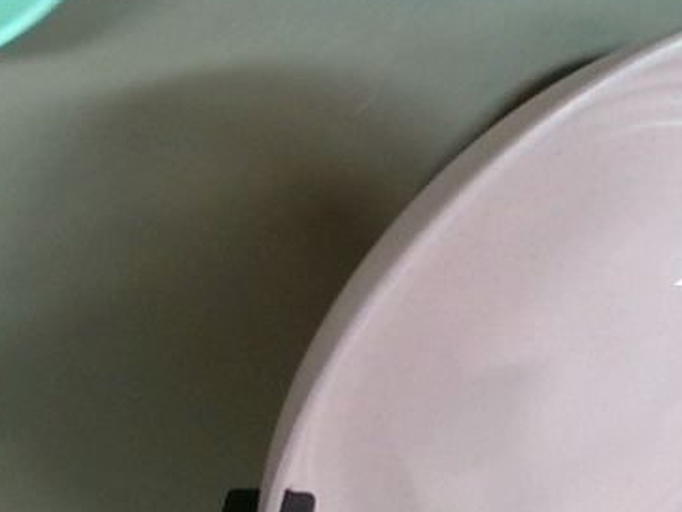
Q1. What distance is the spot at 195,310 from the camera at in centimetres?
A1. 25.6cm

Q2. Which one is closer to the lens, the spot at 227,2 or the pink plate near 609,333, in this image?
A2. the pink plate near 609,333

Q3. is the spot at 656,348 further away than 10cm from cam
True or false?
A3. true

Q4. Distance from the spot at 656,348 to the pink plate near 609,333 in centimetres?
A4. 1.8cm

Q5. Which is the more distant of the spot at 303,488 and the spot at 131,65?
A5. the spot at 131,65

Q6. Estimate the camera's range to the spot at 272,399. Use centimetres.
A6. 27.8cm

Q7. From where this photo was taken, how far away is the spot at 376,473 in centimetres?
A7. 17.6cm

